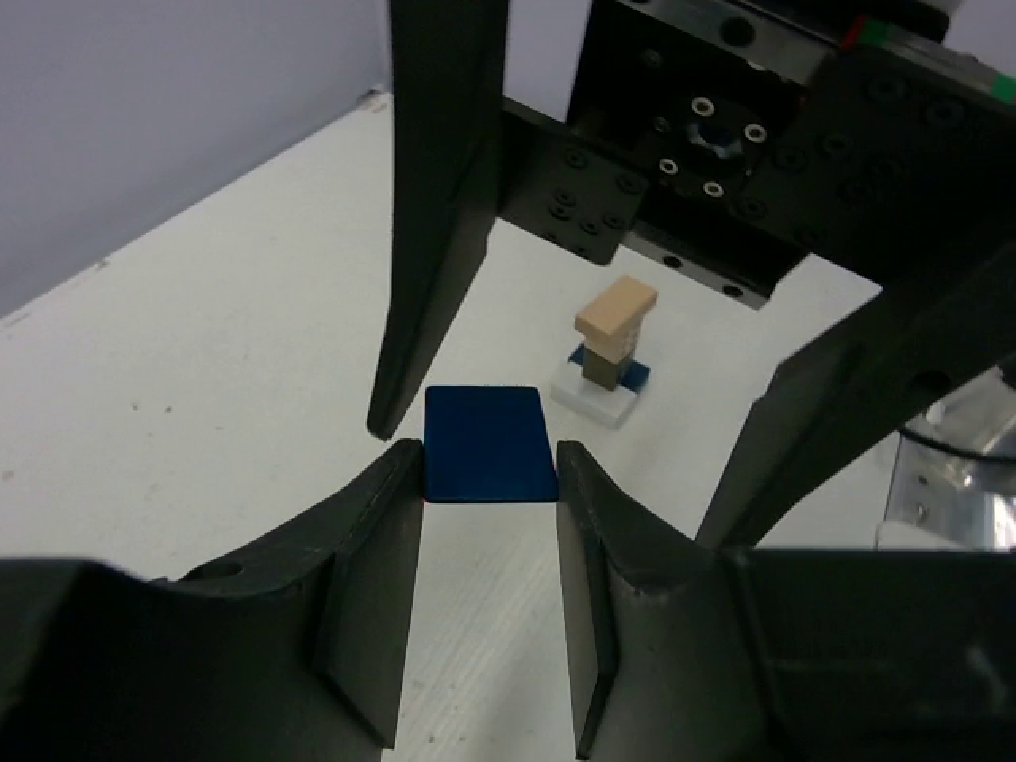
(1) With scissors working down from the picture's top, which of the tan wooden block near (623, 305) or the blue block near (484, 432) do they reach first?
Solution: The tan wooden block
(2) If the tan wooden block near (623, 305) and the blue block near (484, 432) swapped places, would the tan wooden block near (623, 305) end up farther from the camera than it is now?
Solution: No
